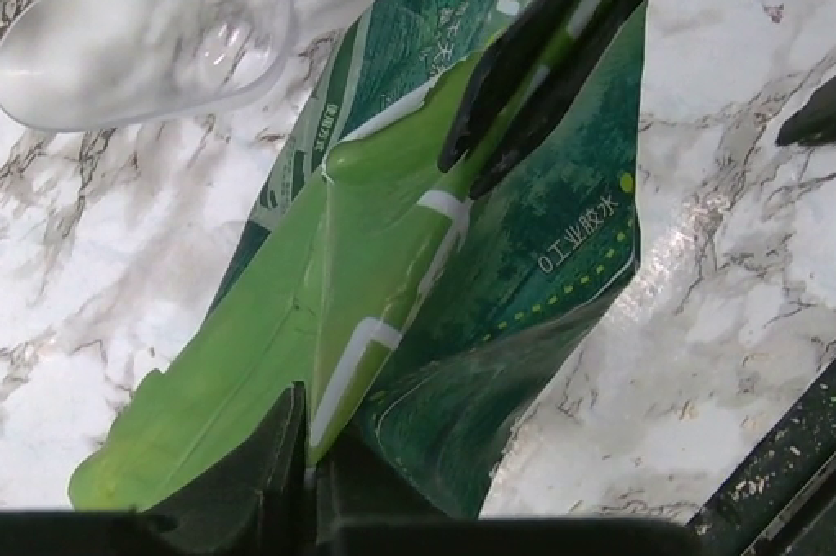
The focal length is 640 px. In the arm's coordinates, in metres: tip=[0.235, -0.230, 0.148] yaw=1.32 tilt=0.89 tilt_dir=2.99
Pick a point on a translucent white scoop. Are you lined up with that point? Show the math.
Translucent white scoop: at (190, 31)
Spot straight below the gripper: (362, 369)
Gap right in the image ≈ -0.076 m
Gap up in the image ≈ 0.151 m
Image right, in the arm's axes = (cos(yaw), sin(yaw)) = (cos(1.32), sin(1.32)) = (0.248, 0.969)
Image up, in the arm's axes = (-sin(yaw), cos(yaw)) = (-0.969, 0.248)
Move = gap right × image right + gap up × image up = -0.076 × (0.248, 0.969) + 0.151 × (-0.969, 0.248) = (-0.165, -0.036) m
New position = tip + move = (0.235, -0.230) + (-0.165, -0.036) = (0.070, -0.266) m
Distance to move = √((-0.165)² + (-0.036)²) = 0.169 m
Lined up (within 0.02 m)? 0.169 ≥ 0.02, so no
